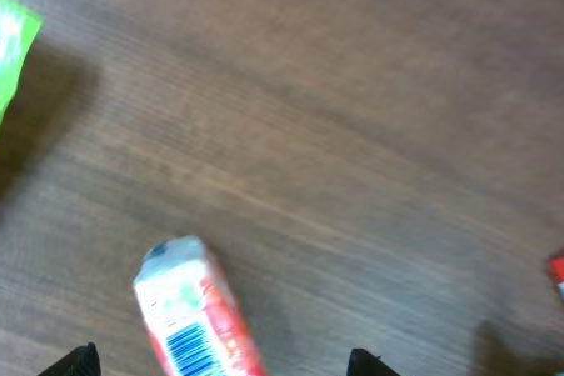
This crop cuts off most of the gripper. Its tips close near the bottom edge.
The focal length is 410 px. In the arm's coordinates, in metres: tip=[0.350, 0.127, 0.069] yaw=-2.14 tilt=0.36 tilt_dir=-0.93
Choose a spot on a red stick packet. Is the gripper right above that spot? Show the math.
Red stick packet: at (203, 342)
Going straight down, the gripper lands at: (210, 326)
Error right in the picture ≈ -0.002 m
Error up in the picture ≈ -0.005 m
Picture right, in the arm's axes = (cos(yaw), sin(yaw)) = (cos(-2.14), sin(-2.14)) = (-0.539, -0.842)
Picture up, in the arm's axes = (-sin(yaw), cos(yaw)) = (0.842, -0.539)
Move = error right * picture right + error up * picture up = -0.002 * (-0.539, -0.842) + (-0.005) * (0.842, -0.539) = (-0.003, 0.004) m
Goal = tip + move = (0.350, 0.127) + (-0.003, 0.004) = (0.347, 0.131) m
Distance to move = sqrt((-0.003)^2 + 0.004^2) = 0.005 m
Lined up (within 0.02 m)? 0.005 < 0.02, so yes
